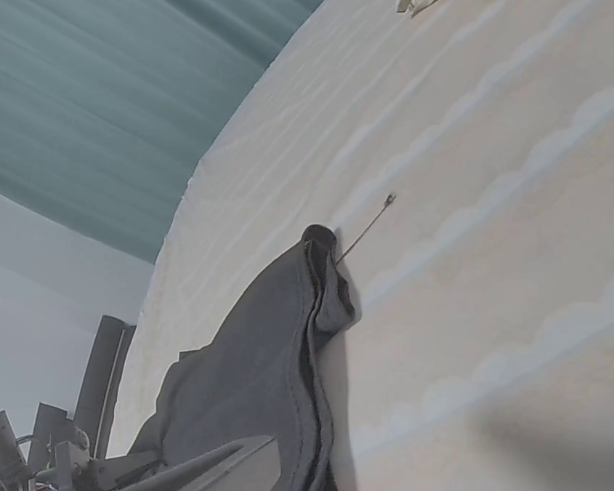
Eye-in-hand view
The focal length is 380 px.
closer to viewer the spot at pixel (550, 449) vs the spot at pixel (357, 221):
The spot at pixel (550, 449).
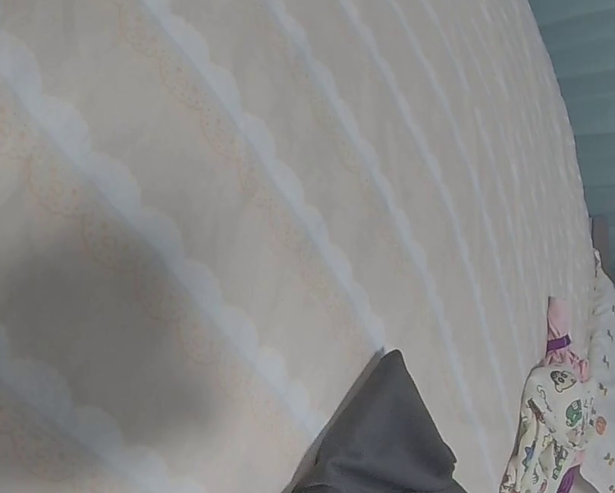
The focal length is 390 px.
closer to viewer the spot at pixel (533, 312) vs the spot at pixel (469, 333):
The spot at pixel (469, 333).
